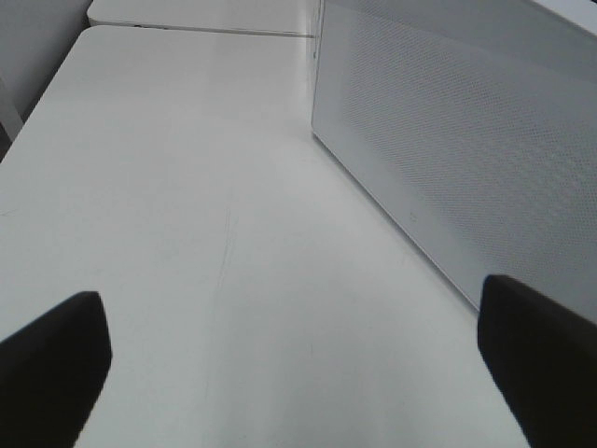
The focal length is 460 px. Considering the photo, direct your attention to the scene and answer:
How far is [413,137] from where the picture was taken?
387mm

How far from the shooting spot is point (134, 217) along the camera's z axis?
45.3cm

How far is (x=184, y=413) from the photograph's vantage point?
333 millimetres

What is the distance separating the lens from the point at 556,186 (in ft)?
0.934

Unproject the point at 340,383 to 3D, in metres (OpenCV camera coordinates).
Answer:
(0.033, 0.136, 0.351)

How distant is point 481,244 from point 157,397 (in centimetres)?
27.1

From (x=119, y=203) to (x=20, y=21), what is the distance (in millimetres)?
317

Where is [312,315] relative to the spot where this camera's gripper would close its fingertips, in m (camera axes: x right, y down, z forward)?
(0.013, 0.063, 0.267)

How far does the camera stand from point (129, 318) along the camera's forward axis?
38.2 centimetres

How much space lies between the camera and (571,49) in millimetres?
247

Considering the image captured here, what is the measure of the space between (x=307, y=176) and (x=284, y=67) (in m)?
0.214

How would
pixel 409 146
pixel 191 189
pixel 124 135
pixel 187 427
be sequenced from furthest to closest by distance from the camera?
1. pixel 124 135
2. pixel 191 189
3. pixel 409 146
4. pixel 187 427

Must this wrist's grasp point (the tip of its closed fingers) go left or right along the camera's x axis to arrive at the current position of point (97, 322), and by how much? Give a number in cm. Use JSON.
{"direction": "left", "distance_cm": 4.9}

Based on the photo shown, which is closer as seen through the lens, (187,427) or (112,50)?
(187,427)

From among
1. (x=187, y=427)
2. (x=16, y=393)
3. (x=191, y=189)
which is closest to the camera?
(x=16, y=393)

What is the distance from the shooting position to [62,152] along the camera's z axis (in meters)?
0.512

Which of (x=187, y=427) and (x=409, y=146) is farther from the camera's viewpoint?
(x=409, y=146)

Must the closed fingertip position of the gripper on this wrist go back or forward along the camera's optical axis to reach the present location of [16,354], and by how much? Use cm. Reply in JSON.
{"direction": "back", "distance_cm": 3.3}

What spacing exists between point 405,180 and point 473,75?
0.129 meters

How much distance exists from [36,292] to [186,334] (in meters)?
0.136

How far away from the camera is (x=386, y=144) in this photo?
1.393ft

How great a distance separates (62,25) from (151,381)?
1.879 ft

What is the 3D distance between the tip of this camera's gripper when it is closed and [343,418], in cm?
24.8

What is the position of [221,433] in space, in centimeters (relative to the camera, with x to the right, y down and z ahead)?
(-5.3, 16.1, 32.5)

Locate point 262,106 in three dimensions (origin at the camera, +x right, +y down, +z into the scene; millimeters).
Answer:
(-43, -122, 579)

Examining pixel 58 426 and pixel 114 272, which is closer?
pixel 58 426

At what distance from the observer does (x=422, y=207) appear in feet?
1.359
